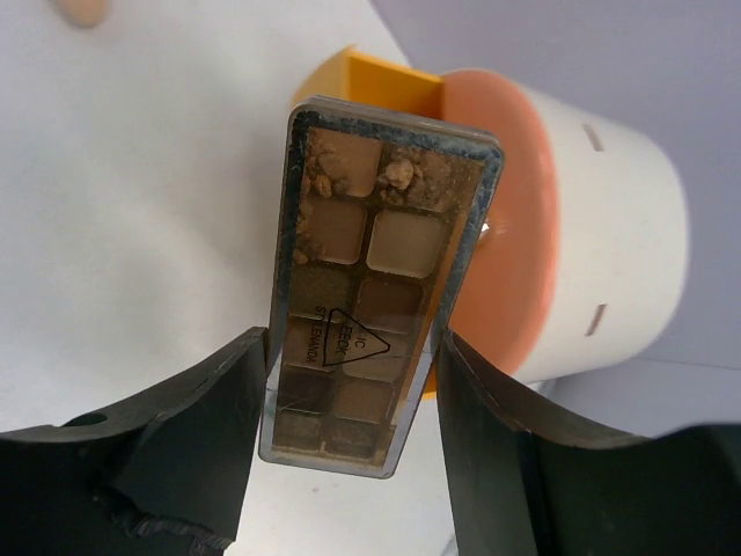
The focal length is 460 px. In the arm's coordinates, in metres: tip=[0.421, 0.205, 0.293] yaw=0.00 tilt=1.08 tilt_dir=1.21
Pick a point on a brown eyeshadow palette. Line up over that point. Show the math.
Brown eyeshadow palette: at (389, 190)
Spot straight below the gripper: (351, 335)
Gap right in the picture ≈ -0.015 m, ignoring height (the point only appears right of the landing spot because of the viewpoint)
Gap up in the picture ≈ 0.036 m
Picture right, in the arm's axes = (cos(yaw), sin(yaw)) = (cos(0.00), sin(0.00)) = (1.000, 0.000)
Picture up, in the arm's axes = (-sin(yaw), cos(yaw)) = (0.000, 1.000)
Move = gap right × picture right + gap up × picture up = -0.015 × (1.000, 0.000) + 0.036 × (0.000, 1.000) = (-0.015, 0.036) m
New position = tip + move = (0.421, 0.205) + (-0.015, 0.036) = (0.406, 0.241) m
Length of the move = √((-0.015)² + 0.036²) = 0.039 m
Lined up to begin with (within 0.02 m)? 0.039 ≥ 0.02, so no
